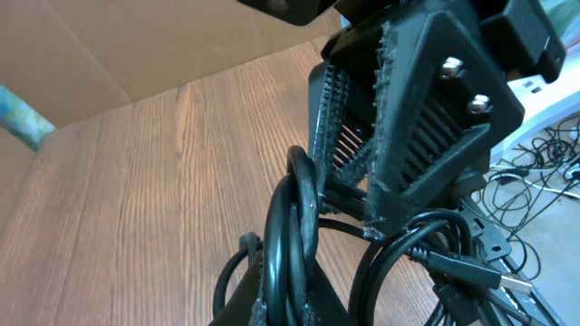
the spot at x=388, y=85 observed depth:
0.101 meters.
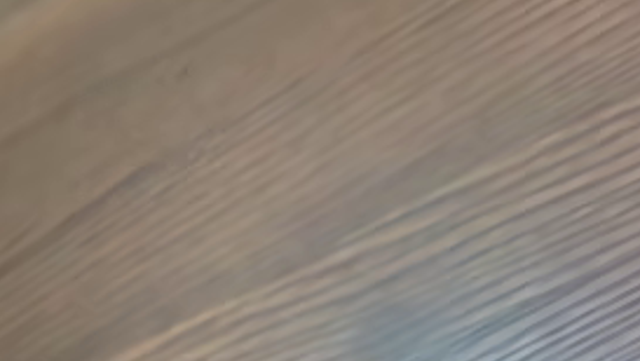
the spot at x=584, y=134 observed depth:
0.379 meters.
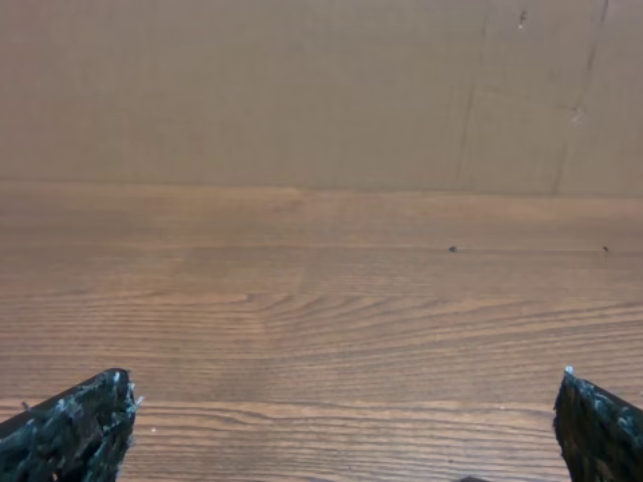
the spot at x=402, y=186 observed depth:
0.621 meters.
